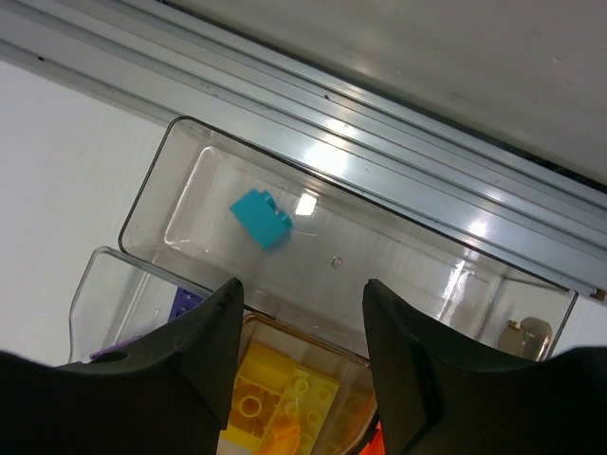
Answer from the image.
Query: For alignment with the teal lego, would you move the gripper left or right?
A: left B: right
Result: A
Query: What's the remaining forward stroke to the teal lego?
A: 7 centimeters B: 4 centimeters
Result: A
